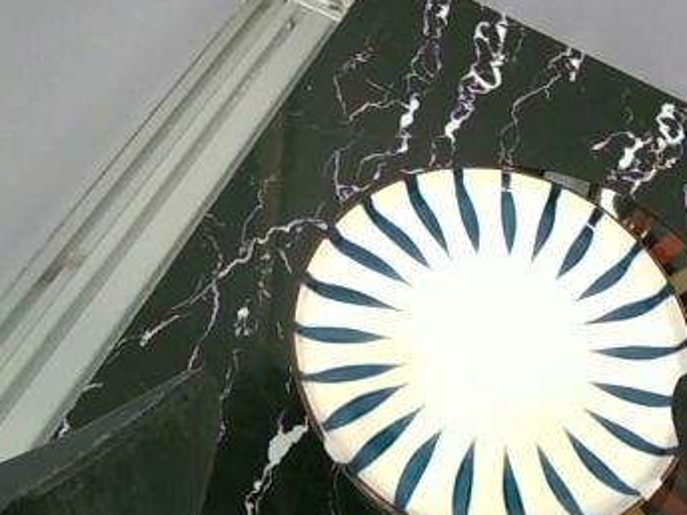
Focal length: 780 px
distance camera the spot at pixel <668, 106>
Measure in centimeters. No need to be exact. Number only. 62
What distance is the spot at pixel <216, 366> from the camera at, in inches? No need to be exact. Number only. 18
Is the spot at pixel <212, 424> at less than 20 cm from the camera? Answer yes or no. yes
